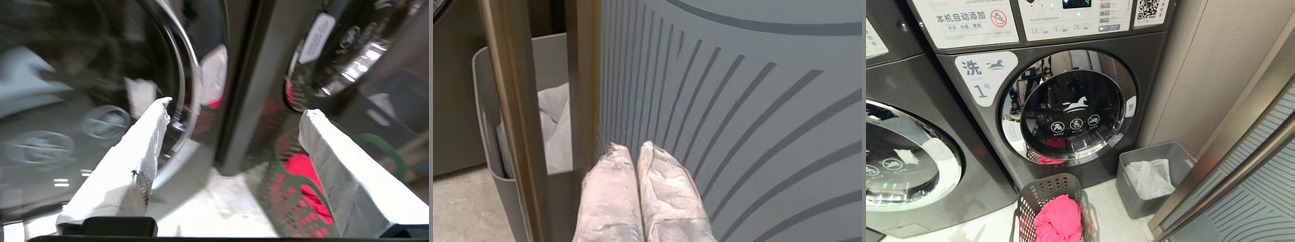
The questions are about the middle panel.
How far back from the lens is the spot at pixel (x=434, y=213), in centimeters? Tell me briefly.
In this image, the depth of the spot at pixel (x=434, y=213) is roughly 83.5 cm.

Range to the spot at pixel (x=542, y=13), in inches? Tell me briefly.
The distance between the lens and the spot at pixel (x=542, y=13) is 29.6 in.

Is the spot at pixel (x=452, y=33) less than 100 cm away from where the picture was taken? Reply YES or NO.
YES

